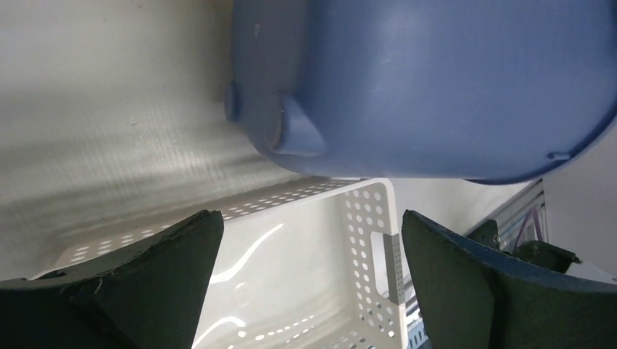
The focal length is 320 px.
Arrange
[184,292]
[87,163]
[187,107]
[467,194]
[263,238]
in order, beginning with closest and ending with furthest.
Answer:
[184,292] < [87,163] < [187,107] < [263,238] < [467,194]

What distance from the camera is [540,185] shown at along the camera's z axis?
689 mm

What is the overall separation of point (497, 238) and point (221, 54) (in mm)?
572

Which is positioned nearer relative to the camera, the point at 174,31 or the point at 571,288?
the point at 571,288

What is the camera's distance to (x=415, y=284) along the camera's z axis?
13.0 centimetres

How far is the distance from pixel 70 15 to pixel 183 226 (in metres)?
0.24

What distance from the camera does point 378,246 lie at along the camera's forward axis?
34.9 centimetres

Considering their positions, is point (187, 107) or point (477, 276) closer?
point (477, 276)

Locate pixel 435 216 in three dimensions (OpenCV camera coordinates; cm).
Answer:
(19.3, 4.2, 49.5)

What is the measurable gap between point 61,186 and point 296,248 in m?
0.23

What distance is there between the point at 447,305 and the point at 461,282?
13 mm

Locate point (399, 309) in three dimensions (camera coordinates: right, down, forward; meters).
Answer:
(0.092, 0.128, 0.339)

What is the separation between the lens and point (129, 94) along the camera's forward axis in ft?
0.87

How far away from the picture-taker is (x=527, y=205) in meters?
0.66

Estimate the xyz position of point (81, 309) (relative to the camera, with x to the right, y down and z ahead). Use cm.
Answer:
(-4.6, 2.3, 6.3)

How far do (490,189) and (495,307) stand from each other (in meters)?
0.58

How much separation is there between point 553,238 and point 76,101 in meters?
0.90

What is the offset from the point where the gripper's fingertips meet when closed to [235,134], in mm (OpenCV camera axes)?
(-76, -74, 167)

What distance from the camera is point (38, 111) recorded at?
235mm

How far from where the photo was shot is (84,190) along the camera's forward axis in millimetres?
255

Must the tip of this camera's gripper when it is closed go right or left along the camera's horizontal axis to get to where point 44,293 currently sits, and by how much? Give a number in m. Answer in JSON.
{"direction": "left", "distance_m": 0.045}

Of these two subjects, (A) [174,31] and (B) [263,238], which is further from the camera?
(B) [263,238]

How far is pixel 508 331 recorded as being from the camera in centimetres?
6.8

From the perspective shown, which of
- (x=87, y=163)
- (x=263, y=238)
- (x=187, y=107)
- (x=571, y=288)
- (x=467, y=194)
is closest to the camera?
(x=571, y=288)

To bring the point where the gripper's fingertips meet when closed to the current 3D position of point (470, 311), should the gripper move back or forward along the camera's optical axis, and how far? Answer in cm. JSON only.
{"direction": "back", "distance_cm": 6.4}

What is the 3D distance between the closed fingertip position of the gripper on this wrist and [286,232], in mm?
210

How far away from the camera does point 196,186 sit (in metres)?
0.30
